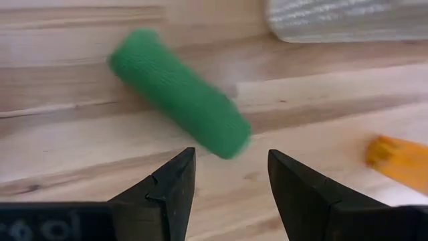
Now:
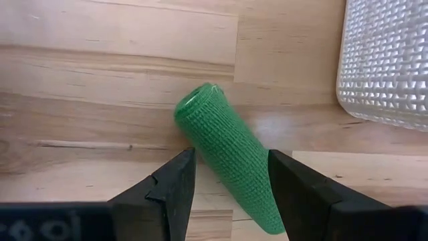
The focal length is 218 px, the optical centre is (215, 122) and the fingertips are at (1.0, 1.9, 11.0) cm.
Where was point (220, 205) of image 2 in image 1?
[177, 144]
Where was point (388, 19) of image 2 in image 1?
out of view
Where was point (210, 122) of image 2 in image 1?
[152, 71]
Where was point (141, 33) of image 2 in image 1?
out of view
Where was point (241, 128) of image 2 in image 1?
[183, 72]
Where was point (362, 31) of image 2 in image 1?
out of view
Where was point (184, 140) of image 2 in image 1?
[130, 91]
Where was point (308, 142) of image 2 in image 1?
[250, 74]
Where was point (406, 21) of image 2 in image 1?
out of view
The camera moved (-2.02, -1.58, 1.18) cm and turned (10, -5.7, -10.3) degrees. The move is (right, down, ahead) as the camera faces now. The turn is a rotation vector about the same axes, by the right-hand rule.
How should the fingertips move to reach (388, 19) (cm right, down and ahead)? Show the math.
In image 1: out of view, so can't triangulate
Depth ≈ 11.0 cm
Right of the camera ≈ 8.9 cm
Down from the camera ≈ -5.3 cm
Offset = (right, down, depth) - fingertips = (8.9, -5.3, 11.0) - (1.0, 1.9, 11.0) = (7.9, -7.2, 0.0) cm
Would closing now pinch that exact spot? no
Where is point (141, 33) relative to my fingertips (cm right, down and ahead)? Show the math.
In image 1: out of view, so can't triangulate
Depth ≈ 13.2 cm
Right of the camera = (x - centre x) × depth / focal length = (141 - 215) × 13.2 / 218 = -4.5 cm
Down from the camera = (y - centre y) × depth / focal length = (33 - 122) × 13.2 / 218 = -5.4 cm
Offset = (right, down, depth) - fingertips = (-4.5, -5.4, 13.2) - (1.0, 1.9, 11.0) = (-5.5, -7.3, 2.2) cm
Would closing now pinch that exact spot? no
